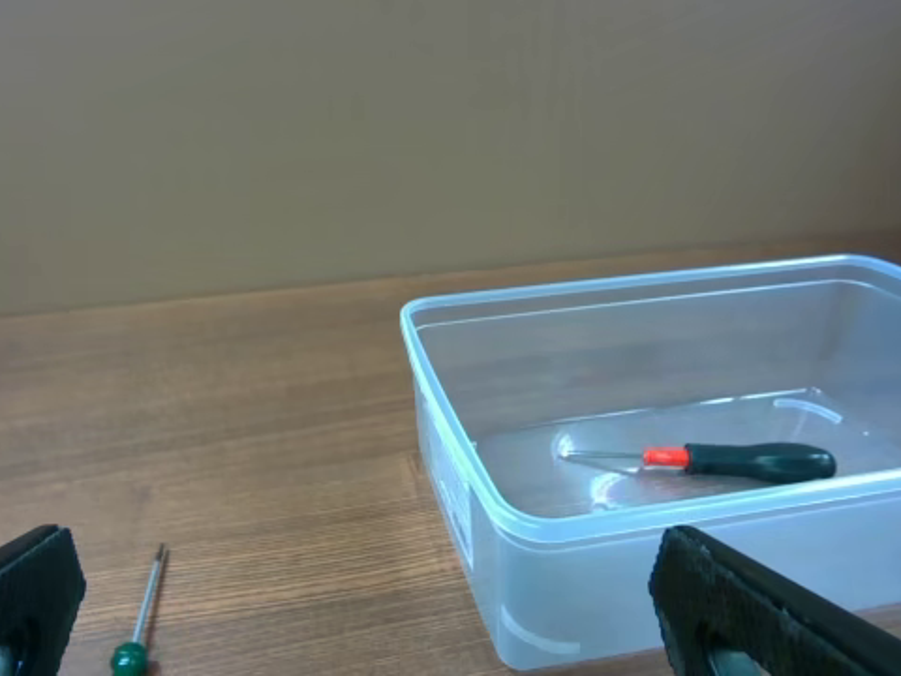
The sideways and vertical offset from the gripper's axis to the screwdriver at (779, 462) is 23 centimeters to the right and 14 centimeters down.
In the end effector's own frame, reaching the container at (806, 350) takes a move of 28 centimeters to the right, 11 centimeters down and 28 centimeters forward.
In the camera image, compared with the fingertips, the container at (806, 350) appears higher.
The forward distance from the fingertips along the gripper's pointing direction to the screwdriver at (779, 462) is 20 centimeters.
